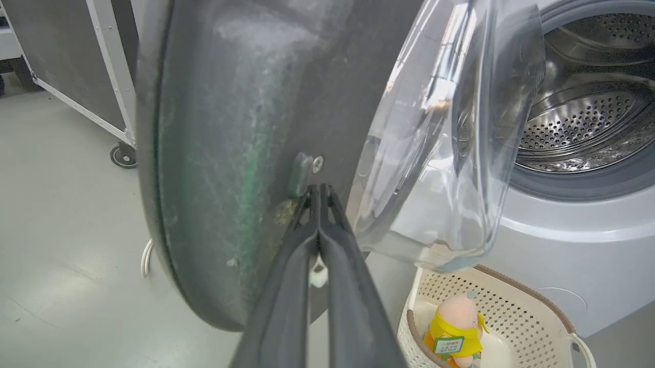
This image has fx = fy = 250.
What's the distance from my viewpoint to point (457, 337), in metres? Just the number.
0.41

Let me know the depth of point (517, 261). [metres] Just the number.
0.53

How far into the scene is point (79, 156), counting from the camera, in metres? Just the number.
0.86

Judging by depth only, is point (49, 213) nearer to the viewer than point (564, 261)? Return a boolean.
false

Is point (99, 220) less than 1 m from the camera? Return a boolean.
true

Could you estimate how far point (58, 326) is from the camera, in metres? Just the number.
0.48

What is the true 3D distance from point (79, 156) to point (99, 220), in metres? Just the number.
0.34

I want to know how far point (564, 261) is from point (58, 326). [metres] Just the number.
1.05

